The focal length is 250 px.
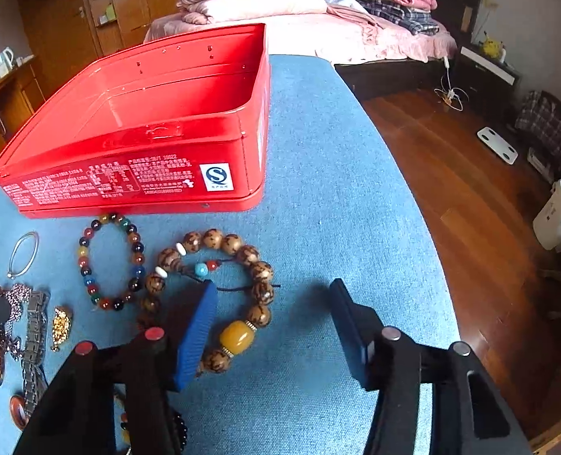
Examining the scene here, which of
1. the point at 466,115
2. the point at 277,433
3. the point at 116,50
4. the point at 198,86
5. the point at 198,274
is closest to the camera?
the point at 277,433

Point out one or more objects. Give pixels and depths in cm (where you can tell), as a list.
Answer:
- amber bead (236, 337): 9.9 cm
- large wooden bead bracelet (227, 284)

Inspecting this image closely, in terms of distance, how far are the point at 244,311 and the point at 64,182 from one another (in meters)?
0.143

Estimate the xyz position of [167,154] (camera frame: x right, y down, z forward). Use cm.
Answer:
(-5.5, -3.6, 11.1)

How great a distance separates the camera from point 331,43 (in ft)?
2.719

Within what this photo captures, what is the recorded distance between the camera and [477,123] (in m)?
1.188

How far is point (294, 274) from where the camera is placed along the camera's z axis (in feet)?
0.420

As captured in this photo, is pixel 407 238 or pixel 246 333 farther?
pixel 407 238

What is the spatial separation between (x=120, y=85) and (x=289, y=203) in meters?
0.313

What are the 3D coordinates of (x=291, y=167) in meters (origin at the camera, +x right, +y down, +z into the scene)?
(0.008, -0.042, 0.172)

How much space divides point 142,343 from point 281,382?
0.207 feet

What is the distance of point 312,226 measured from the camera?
0.145 metres

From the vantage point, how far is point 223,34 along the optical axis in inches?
8.92

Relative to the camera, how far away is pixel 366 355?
0.222 ft

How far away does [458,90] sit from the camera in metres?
1.293

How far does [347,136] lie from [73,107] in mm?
316

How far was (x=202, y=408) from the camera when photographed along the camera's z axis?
8.9 centimetres

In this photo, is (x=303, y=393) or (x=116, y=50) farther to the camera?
(x=116, y=50)
